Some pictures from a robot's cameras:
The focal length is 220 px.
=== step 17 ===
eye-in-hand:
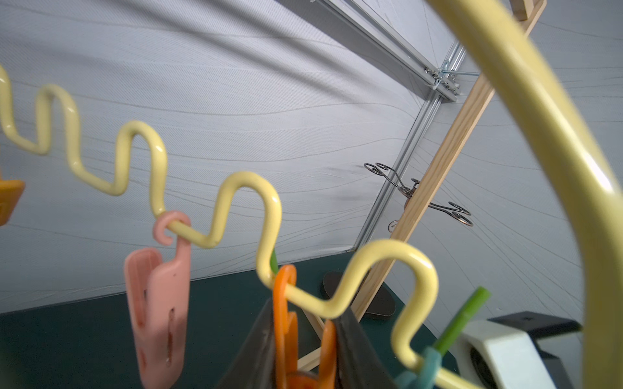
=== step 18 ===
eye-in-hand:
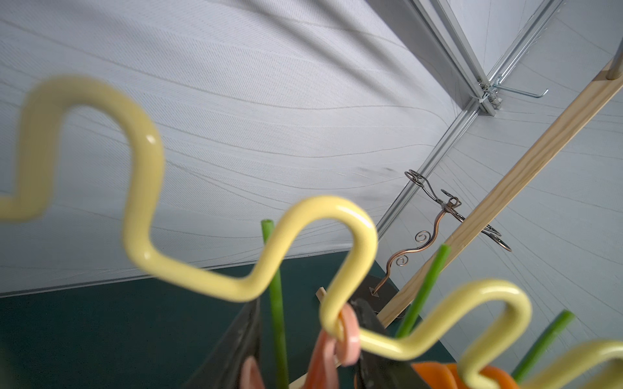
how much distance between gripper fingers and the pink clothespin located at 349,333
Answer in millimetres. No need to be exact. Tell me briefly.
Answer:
Approximately 29 millimetres.
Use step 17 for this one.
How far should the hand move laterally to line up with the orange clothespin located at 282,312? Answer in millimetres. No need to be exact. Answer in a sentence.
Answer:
My estimate is 10 millimetres left.
